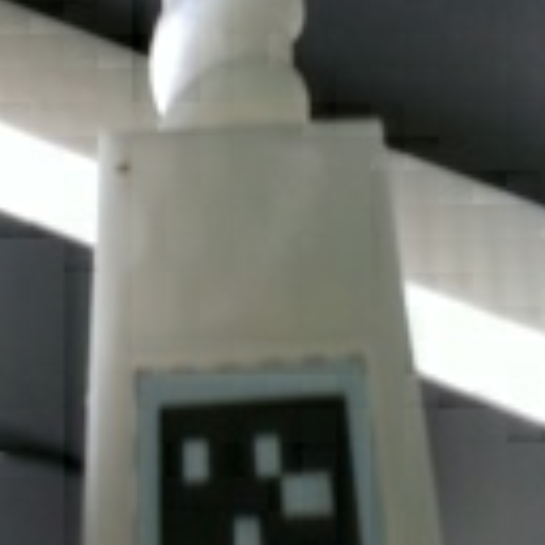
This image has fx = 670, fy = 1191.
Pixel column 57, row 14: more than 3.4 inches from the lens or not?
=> yep
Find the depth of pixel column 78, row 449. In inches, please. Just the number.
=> 11.9
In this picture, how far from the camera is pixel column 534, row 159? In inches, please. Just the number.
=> 8.2
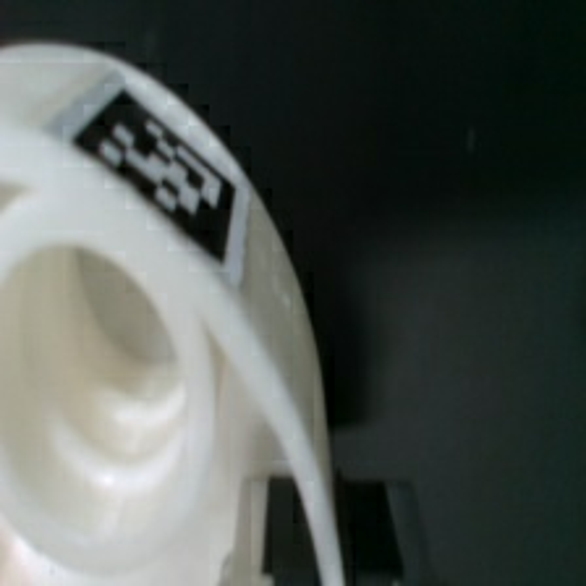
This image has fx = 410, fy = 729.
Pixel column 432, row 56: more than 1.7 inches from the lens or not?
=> yep
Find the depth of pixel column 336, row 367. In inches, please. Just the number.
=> 3.6
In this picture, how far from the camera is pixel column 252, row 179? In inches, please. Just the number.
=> 3.2
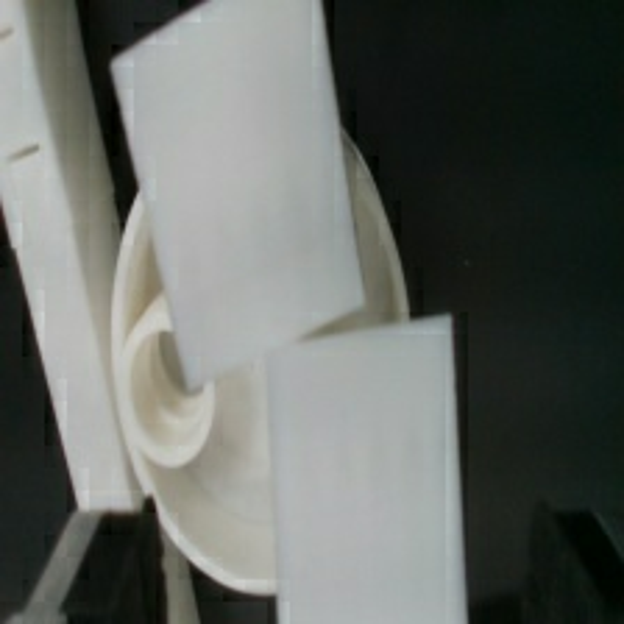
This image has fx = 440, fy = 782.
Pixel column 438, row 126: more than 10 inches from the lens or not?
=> nope
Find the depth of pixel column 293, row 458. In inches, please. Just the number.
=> 3.1
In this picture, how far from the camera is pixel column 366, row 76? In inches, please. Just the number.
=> 6.2
